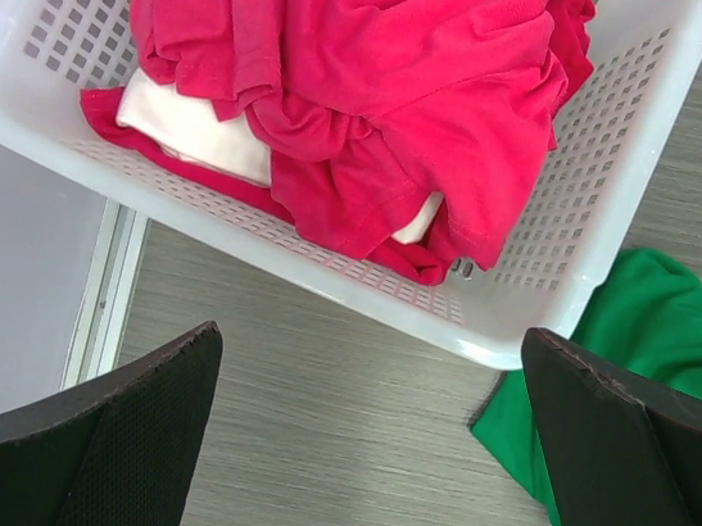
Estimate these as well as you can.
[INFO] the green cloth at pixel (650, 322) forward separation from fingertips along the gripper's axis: 4 in
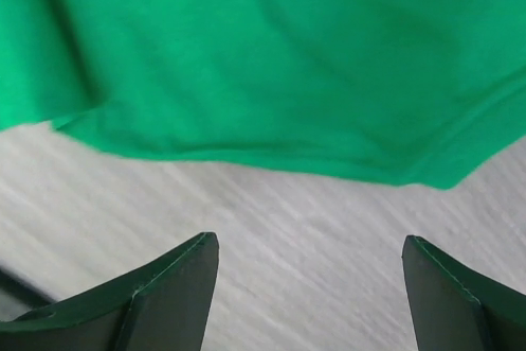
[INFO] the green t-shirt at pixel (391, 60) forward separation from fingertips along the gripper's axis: 3 in
